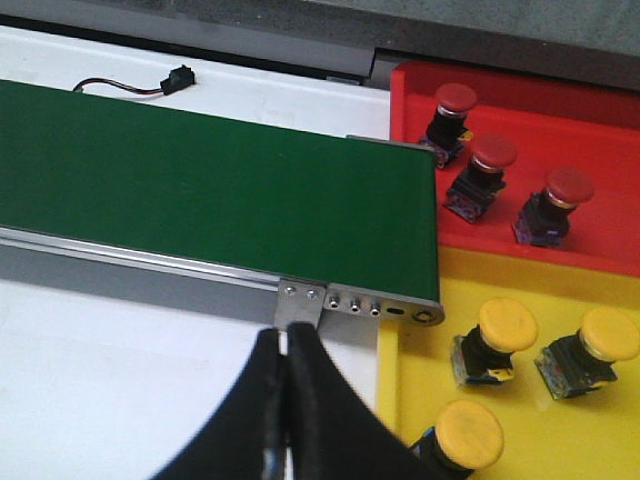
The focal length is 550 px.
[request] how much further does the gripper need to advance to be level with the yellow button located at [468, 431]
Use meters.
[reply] 0.150
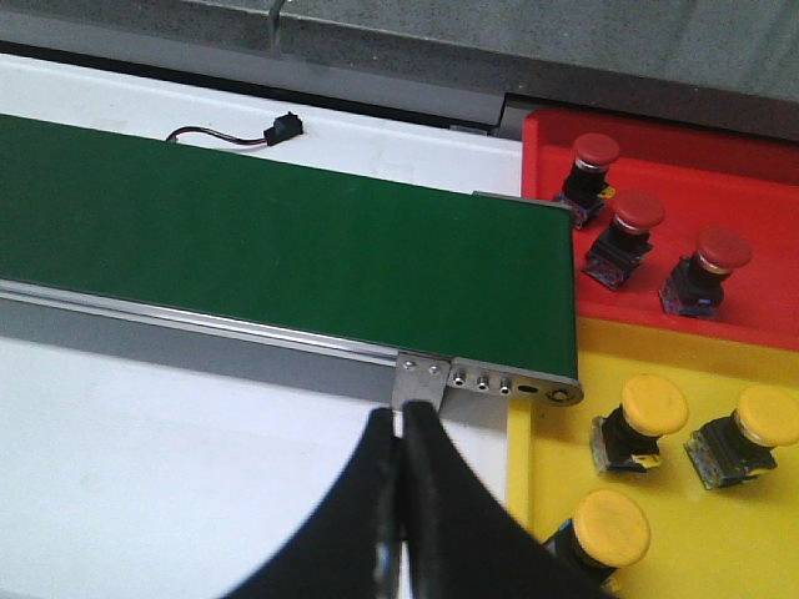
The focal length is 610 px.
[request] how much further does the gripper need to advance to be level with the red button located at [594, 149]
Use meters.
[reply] 0.407
